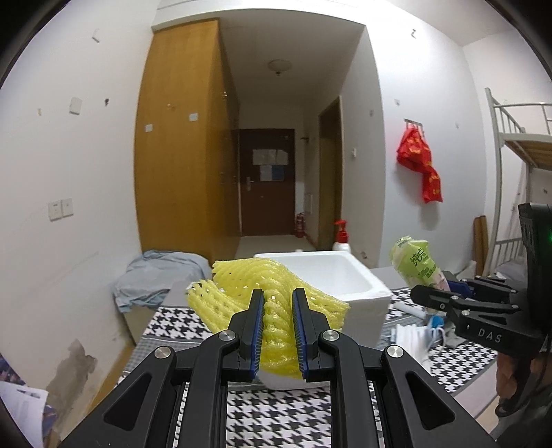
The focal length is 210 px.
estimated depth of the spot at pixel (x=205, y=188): 1.38 m
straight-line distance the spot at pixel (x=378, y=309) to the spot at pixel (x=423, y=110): 1.91 m
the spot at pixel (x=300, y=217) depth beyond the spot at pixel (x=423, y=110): 2.75 m
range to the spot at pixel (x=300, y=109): 3.55 m
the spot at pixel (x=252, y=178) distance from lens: 3.85 m
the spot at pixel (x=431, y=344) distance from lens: 0.29 m
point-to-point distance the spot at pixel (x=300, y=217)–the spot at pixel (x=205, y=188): 2.76 m
